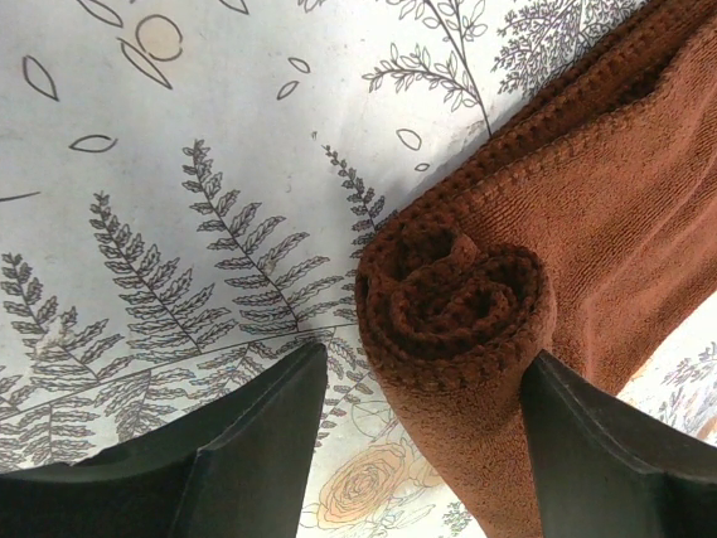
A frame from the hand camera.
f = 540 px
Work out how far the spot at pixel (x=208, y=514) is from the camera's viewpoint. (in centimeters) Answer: 7.5 centimeters
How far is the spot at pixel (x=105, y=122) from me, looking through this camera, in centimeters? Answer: 10.0 centimeters
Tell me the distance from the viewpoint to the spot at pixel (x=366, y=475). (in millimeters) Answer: 197 millimeters
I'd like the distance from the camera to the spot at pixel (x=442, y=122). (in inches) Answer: 5.3 inches
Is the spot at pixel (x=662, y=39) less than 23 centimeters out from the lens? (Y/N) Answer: Y
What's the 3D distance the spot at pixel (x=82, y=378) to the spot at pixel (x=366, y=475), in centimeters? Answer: 11.0 centimeters
